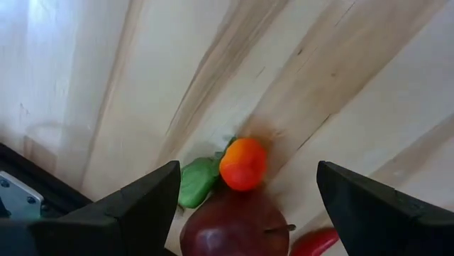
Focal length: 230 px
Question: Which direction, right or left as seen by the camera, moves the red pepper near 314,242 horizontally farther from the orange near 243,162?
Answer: right

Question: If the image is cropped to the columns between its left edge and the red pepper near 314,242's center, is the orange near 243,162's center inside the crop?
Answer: yes

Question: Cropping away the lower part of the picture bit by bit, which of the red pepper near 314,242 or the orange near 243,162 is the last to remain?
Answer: the orange

